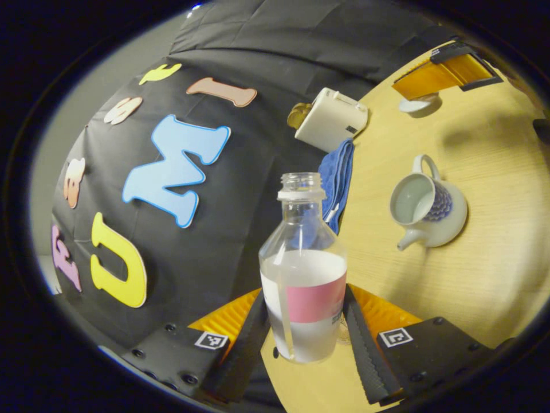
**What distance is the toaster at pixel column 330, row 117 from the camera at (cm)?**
Approximately 44.4 cm.

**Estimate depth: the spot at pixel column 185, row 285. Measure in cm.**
49.5 cm, roughly.

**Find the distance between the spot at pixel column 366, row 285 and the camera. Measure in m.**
Somewhere near 0.232 m.

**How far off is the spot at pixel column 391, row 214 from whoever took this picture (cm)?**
I'd estimate 16.7 cm.

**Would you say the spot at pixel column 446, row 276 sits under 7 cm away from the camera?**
No

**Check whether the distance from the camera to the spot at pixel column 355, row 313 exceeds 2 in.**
Yes

